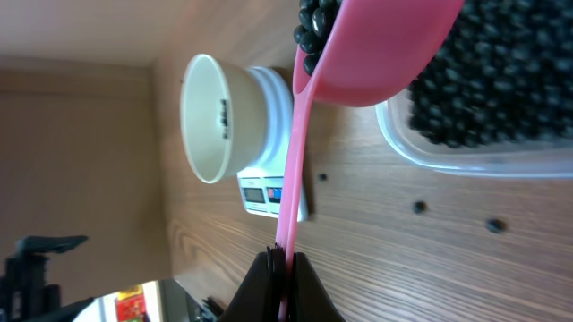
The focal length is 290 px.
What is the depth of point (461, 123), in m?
0.180
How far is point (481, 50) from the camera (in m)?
0.172
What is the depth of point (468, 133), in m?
0.179
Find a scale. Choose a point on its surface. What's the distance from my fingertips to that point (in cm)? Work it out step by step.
Where the fingertips would meet: pixel (282, 266), depth ≈ 9.5 cm
Scale: pixel (260, 178), depth ≈ 43.5 cm
Ahead = object depth - fingertip depth = 43.5 - 9.5 = 34.0 cm
Right of the fingertips ≈ -3.5 cm
Down from the fingertips ≈ -0.8 cm
Distance = √(ahead² + right² + down²) = √(34.0² + (-3.5)² + (-0.8)²) = 34.2 cm
